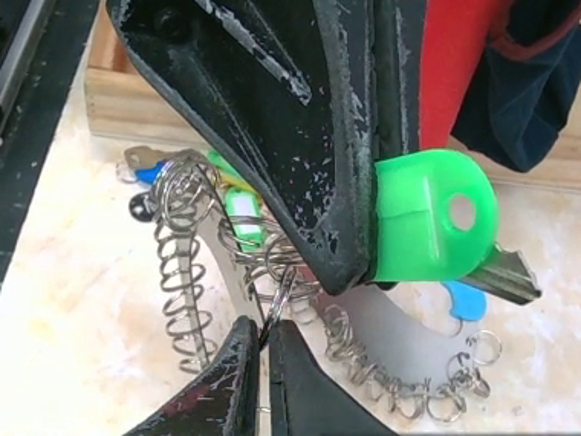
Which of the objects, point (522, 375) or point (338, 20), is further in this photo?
point (522, 375)

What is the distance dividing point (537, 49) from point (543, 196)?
0.24 meters

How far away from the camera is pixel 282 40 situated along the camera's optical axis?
0.12m

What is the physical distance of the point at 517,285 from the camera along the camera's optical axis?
0.308 ft

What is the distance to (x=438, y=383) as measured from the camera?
38.7 cm

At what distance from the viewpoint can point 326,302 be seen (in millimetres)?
397

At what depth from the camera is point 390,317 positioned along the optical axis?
404 mm

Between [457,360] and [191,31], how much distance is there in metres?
0.32

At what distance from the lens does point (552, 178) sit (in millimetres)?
491

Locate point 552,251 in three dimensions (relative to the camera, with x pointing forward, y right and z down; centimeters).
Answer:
(46.9, 20.6, 2.7)

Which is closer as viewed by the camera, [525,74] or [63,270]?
[525,74]

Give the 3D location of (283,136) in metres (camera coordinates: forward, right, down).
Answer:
(0.120, -0.001, -0.016)

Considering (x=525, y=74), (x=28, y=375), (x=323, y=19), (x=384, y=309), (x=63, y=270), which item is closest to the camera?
(x=323, y=19)

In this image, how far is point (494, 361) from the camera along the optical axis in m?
0.41

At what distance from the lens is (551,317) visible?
0.44 meters

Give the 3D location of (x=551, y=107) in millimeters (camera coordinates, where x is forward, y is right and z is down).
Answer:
(509, 219, -92)

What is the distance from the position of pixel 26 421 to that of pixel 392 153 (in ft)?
0.97

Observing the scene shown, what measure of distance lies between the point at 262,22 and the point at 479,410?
337 millimetres

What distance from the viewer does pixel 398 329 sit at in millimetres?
400

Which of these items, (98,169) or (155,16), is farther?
(98,169)

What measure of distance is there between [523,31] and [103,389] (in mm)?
291

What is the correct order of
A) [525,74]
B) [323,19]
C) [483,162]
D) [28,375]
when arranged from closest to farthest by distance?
[323,19] → [525,74] → [28,375] → [483,162]

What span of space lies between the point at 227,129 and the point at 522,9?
7.96 inches
